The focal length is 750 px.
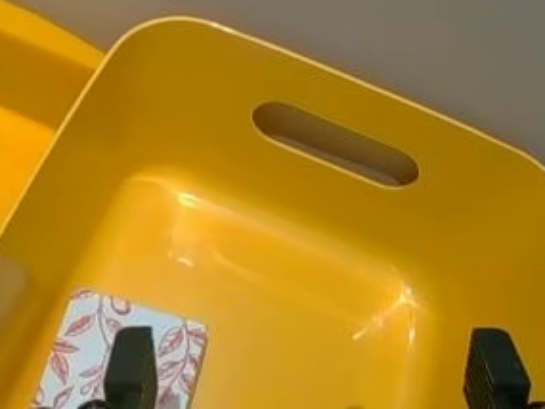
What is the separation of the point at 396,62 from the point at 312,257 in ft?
0.441

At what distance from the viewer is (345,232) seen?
39.8 cm

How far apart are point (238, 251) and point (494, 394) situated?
0.813 ft

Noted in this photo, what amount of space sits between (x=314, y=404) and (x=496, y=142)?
6.13 inches

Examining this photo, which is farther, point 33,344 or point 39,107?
point 39,107

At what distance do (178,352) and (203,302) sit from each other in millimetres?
56

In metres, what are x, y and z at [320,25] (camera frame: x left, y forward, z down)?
(-0.019, 0.299, -0.071)

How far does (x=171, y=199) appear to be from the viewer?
0.395m

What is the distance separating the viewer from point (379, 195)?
366mm

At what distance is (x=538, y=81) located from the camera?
284mm

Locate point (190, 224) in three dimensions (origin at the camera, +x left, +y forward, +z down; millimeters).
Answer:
(43, 392, 10)

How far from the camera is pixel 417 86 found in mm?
309

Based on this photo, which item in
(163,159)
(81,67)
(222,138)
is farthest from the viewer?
(163,159)

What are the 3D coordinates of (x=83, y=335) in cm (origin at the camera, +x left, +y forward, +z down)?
(8.1, 32.0, 5.6)

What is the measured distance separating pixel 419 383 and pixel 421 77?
164 mm

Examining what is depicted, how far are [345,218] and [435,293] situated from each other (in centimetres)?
6.3

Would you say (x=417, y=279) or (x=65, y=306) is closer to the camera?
(x=65, y=306)

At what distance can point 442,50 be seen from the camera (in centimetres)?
28.8

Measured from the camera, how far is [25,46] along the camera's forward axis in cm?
34.2

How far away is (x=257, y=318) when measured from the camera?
1.252ft

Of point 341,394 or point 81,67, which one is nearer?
point 81,67

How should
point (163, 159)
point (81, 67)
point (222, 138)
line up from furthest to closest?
point (163, 159) > point (222, 138) > point (81, 67)

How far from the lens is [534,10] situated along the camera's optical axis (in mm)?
258
